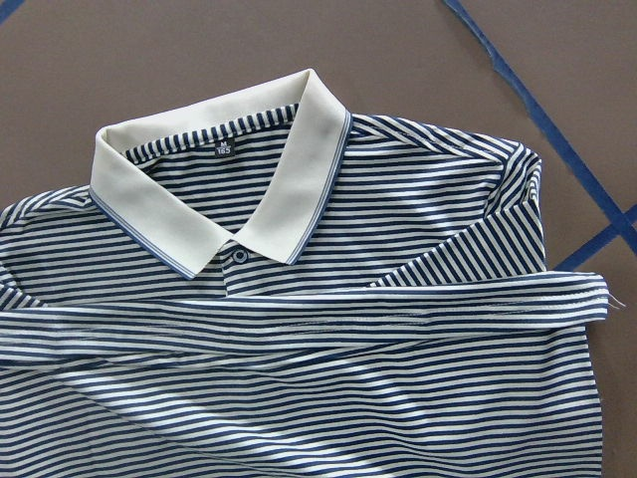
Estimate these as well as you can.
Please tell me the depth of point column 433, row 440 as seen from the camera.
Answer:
Point column 433, row 440 sits about 12.8 inches away.
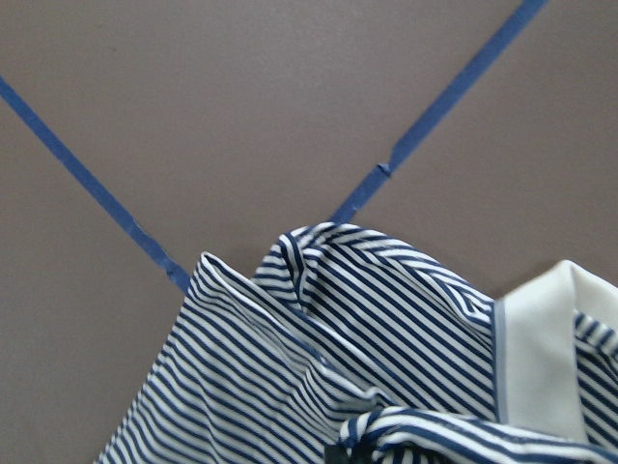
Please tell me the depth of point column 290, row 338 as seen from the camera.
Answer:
Point column 290, row 338 sits about 9.3 inches away.
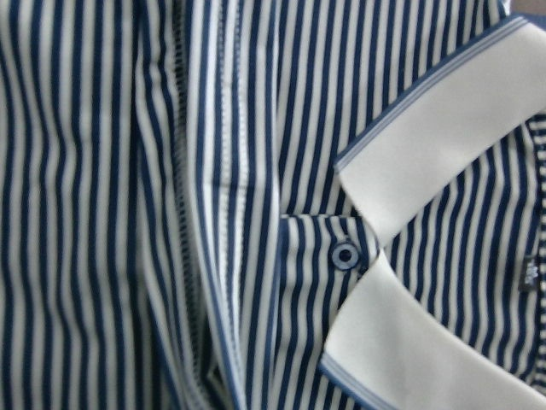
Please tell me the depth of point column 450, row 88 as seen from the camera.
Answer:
Point column 450, row 88 sits about 5.9 inches away.
